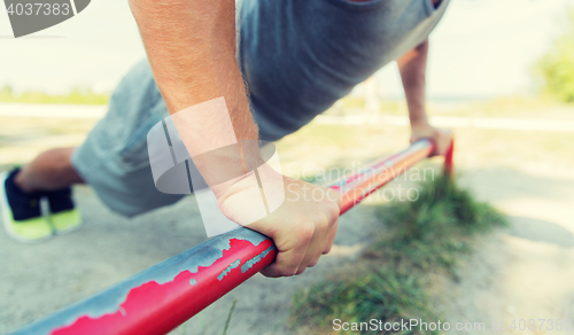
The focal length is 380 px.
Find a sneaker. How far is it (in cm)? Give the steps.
Position in the image: (63, 211)
Edge pixels: (56, 191), (69, 232)
Span in the image = √((69 − 56)² + (232 − 191)²) = 43 px
Physical span ≈ 12.0 cm
Distance = focal length × physical span / span in the image = 380 × 12.0 / 43 = 106.0 cm
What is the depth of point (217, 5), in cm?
41.6
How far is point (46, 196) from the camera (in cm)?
102.9
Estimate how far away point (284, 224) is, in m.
0.437
